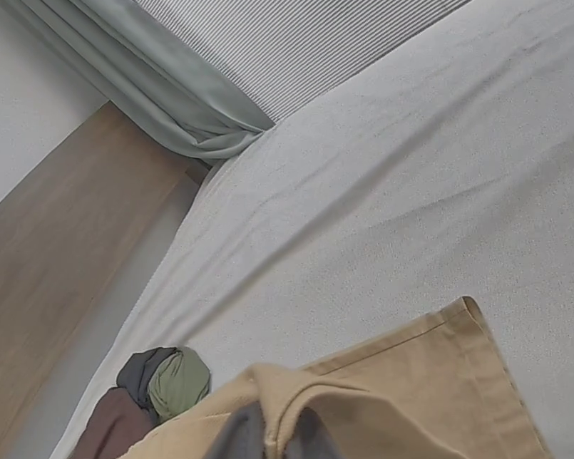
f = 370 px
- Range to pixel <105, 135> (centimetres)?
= 116.4
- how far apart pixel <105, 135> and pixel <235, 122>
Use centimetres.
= 45.9
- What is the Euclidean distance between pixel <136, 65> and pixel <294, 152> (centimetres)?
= 66.1
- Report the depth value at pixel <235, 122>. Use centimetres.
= 124.9
